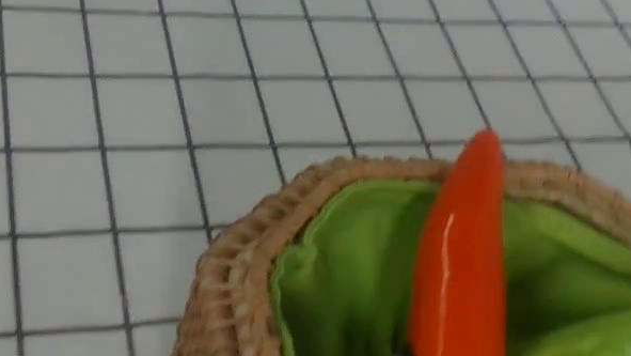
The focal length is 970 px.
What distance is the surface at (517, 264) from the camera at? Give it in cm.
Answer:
30.4 cm
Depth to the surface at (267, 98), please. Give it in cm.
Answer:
49.6 cm
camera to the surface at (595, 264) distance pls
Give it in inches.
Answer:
11.8 in
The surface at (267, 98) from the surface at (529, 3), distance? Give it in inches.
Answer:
8.1 in
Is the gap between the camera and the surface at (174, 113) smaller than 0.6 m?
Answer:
yes
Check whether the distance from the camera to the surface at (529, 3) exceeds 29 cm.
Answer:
yes
